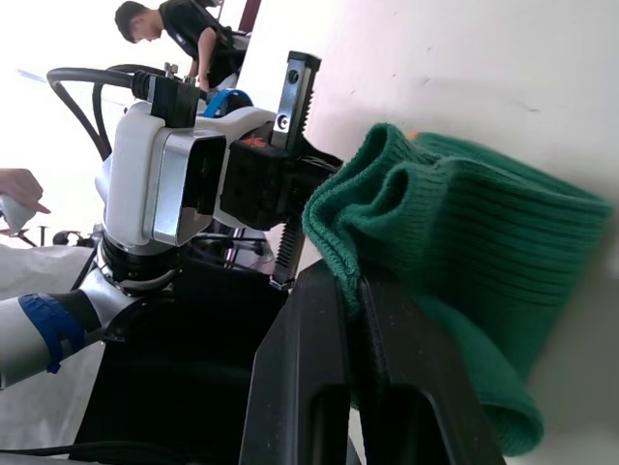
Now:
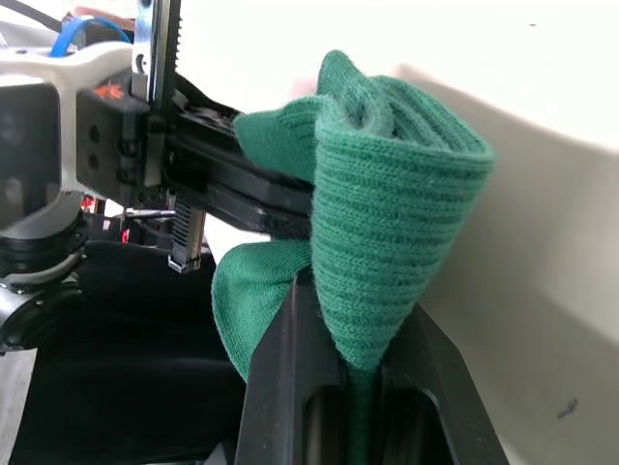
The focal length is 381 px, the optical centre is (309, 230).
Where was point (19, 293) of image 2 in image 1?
[129, 295]
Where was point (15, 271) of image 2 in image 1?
[129, 278]
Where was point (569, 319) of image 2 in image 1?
out of view
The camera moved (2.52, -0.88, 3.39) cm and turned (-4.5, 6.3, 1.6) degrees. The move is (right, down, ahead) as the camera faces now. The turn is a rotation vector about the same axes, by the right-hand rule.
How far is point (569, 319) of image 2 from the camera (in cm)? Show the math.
Same point in image 1: out of view, so can't triangulate
Depth ≈ 8.4 cm
